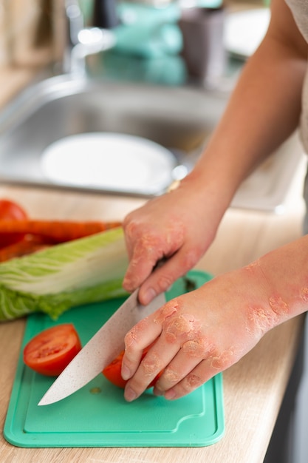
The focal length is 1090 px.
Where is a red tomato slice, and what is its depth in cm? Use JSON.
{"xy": [117, 371], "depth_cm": 115.1}
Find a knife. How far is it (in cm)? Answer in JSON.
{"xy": [101, 348], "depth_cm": 114.3}
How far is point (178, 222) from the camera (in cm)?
121.3
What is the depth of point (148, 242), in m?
1.202
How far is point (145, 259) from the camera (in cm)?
119.9
